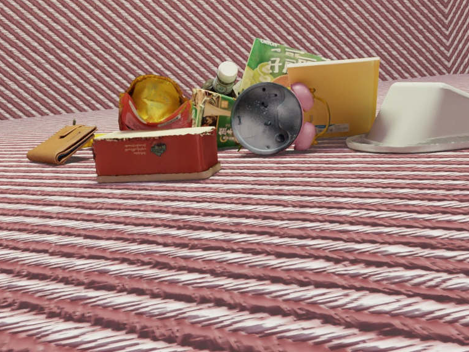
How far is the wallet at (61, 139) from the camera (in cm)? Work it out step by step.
Opposite edges: (38, 162), (91, 126)
Actual size ≈ 12.3 cm
Size in the image = √((91 − 38)² + (162 − 126)²) = 64 px
Focal length ≈ 570 px
Distance from the camera = focal length × actual size / size in the image = 570 × 12.3 / 64 = 109.5 cm
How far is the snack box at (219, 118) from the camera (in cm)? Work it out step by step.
Opposite edges: (218, 93), (218, 148)
Actual size ≈ 10.1 cm
Size in the image = 148 − 93 = 55 px
Distance from the camera = focal length × actual size / size in the image = 570 × 10.1 / 55 = 104.7 cm
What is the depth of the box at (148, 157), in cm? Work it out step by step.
Opposite edges: (93, 158), (217, 152)
Actual size ≈ 17.6 cm
Size in the image = √((217 − 93)² + (158 − 152)²) = 124 px
Distance from the camera = focal length × actual size / size in the image = 570 × 17.6 / 124 = 80.9 cm
